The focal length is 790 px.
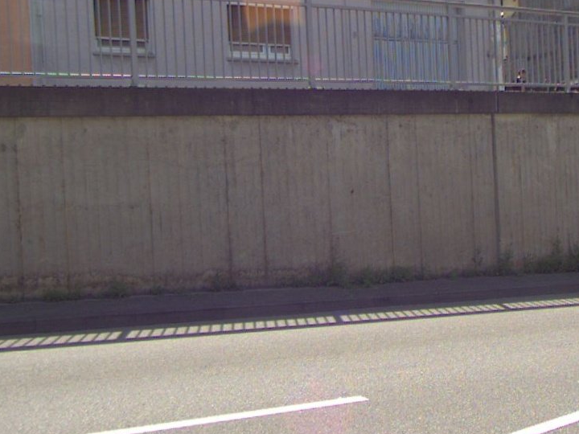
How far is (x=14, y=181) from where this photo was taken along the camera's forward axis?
8.91m

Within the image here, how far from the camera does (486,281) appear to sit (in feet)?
35.1

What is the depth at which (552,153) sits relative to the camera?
12746 mm

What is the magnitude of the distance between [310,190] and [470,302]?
8.36 ft

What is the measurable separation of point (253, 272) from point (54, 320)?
289 cm

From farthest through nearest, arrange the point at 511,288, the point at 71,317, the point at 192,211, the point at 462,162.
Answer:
the point at 462,162
the point at 511,288
the point at 192,211
the point at 71,317

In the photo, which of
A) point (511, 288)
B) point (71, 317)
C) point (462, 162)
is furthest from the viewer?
point (462, 162)

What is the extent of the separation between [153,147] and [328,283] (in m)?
2.77

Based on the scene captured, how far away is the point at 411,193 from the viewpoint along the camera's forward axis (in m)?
11.4

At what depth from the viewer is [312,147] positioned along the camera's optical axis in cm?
1065

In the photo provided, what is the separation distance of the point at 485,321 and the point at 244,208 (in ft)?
11.4

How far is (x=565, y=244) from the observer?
12905 mm

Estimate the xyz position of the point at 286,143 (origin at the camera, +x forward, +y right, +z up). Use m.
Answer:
(10.45, -0.03, 0.93)

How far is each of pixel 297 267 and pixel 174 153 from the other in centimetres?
223

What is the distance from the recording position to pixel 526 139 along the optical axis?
1247 centimetres

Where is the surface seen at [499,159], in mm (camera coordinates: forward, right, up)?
(12205, 3289, 865)

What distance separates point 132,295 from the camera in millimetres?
9146

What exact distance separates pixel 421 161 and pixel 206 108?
3.44m

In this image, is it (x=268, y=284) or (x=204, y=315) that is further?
(x=268, y=284)

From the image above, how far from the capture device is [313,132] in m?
10.6

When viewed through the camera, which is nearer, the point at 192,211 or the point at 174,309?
the point at 174,309

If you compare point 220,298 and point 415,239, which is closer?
point 220,298

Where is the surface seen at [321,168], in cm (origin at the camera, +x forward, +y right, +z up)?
(1073, 44, 64)
